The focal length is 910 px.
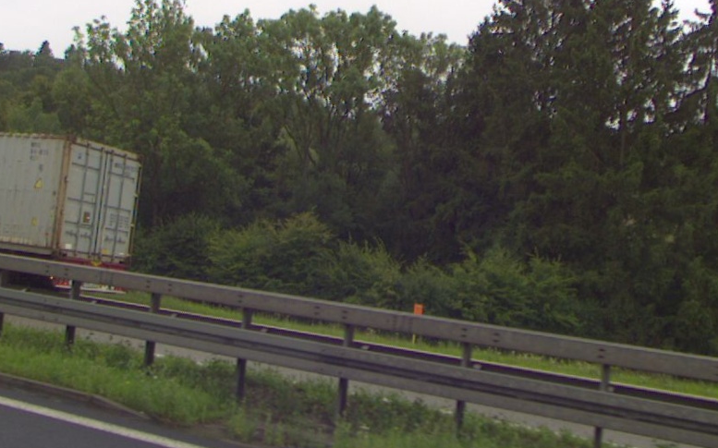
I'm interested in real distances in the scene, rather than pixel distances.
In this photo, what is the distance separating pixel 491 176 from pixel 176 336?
43.5 meters

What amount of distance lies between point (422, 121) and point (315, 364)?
162 feet

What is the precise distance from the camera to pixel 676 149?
160 ft

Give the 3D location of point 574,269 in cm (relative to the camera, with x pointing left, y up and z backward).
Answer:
(-1056, -219, -4540)

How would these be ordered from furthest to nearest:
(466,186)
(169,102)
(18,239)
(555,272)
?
(466,186) > (169,102) > (555,272) > (18,239)

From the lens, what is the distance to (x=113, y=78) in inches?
2103

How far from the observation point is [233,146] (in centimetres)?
6060

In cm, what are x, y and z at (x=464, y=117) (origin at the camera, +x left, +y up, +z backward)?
(-626, 610, -5584)

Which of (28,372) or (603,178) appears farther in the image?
(603,178)

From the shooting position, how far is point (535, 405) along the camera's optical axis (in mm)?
8363

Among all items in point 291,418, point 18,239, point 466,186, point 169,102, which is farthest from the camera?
point 466,186

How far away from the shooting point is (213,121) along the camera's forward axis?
5302cm

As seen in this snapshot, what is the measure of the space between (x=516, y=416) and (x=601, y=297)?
3901 cm

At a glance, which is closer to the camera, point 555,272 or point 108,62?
point 555,272

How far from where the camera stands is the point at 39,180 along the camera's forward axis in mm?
20188

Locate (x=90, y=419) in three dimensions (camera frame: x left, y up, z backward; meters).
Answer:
(2.52, -1.76, -8.34)

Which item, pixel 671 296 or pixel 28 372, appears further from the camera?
pixel 671 296

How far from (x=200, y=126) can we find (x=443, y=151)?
48.7ft

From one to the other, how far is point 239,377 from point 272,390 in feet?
1.58

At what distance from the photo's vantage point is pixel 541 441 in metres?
9.59

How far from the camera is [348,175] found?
73107 millimetres

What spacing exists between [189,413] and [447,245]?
46949 millimetres

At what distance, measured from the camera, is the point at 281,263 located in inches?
1730
